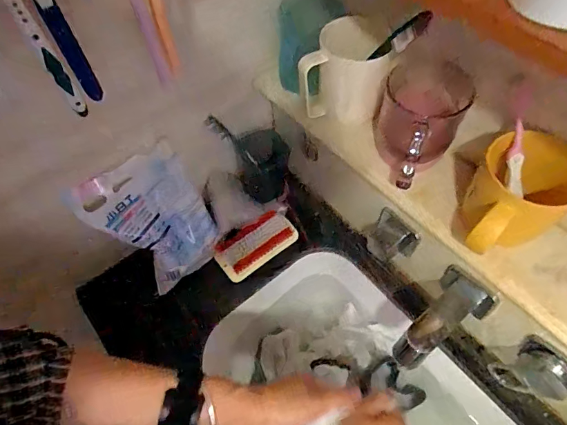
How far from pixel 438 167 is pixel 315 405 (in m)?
0.282

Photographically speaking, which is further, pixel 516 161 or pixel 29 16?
pixel 516 161

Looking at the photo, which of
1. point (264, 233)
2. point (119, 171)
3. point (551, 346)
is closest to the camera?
point (551, 346)

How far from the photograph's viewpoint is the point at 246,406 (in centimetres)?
36.6

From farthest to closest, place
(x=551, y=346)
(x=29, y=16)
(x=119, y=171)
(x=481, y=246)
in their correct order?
(x=119, y=171), (x=551, y=346), (x=481, y=246), (x=29, y=16)

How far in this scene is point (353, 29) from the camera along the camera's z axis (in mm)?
435

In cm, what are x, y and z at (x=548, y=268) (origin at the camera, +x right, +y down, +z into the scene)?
(25.8, 5.4, 38.0)

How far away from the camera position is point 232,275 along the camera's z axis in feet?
1.971

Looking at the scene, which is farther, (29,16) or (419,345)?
(419,345)

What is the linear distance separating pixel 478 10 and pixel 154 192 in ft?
1.406

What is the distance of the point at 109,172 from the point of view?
1.600 feet

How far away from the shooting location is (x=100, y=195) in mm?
494

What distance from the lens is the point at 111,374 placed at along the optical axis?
1.127ft

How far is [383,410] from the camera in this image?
40.1 cm

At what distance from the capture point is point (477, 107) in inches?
15.57

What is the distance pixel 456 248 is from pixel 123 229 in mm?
413

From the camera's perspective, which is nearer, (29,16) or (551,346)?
(29,16)

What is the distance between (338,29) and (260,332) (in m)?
0.463

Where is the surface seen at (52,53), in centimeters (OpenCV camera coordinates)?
(-16.7, -11.5, 28.2)

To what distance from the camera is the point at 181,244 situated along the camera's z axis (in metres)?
0.572

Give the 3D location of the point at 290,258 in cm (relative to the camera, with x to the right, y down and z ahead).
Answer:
(1.1, 7.4, 62.7)

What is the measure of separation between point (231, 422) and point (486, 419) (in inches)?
15.50
